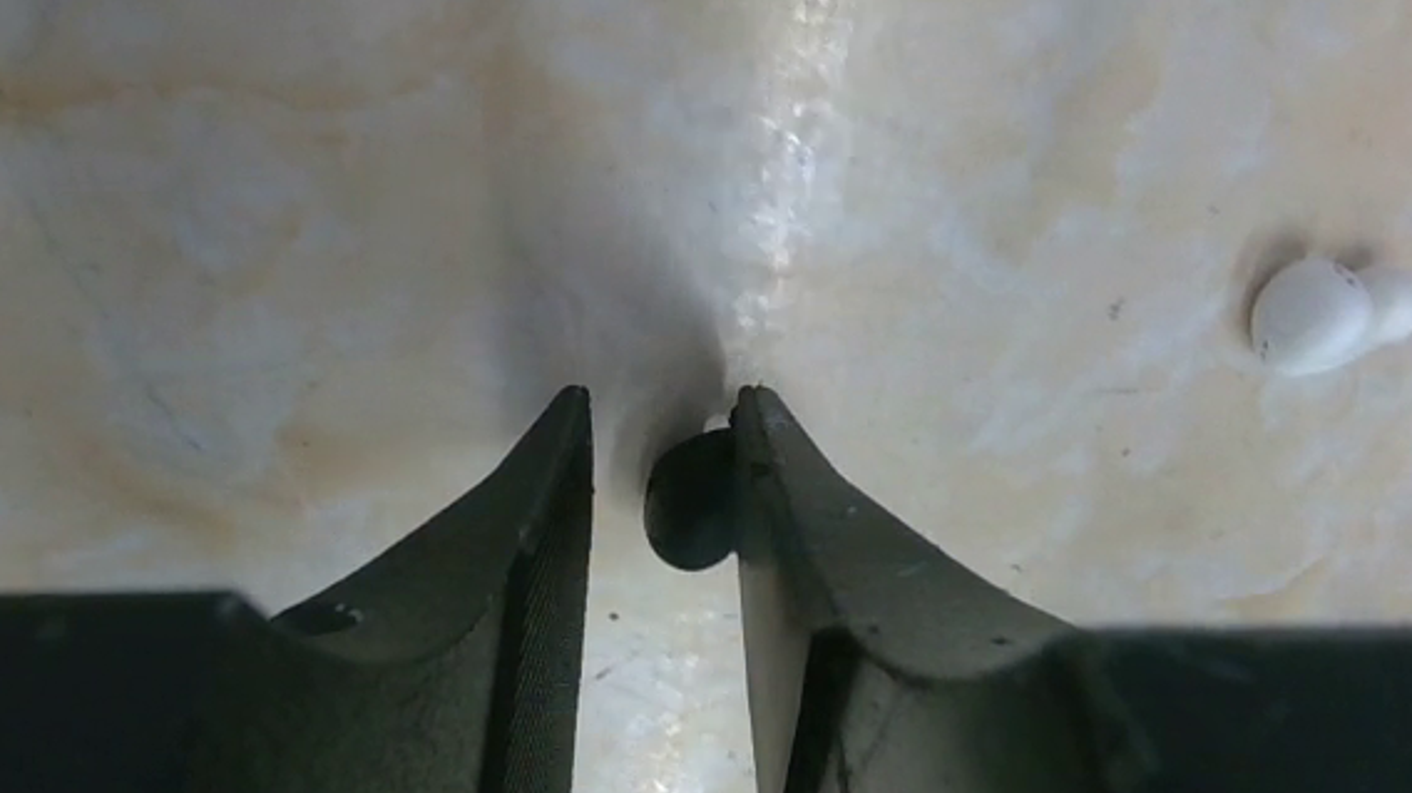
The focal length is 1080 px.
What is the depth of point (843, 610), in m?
0.076
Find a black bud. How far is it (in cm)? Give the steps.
Pixel: (687, 508)
Edges: (691, 438), (691, 570)
Apparent size = 570 - 438 = 132 px
Actual size ~ 2.1 cm
Distance from the camera = focal length * actual size / apparent size = 1080 * 2.1 / 132 = 17.2 cm
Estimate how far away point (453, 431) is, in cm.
15.0
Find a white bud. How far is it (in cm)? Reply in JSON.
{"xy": [1333, 314], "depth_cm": 16.6}
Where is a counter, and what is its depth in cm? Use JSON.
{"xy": [217, 128], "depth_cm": 12.4}
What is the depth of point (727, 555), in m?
0.163
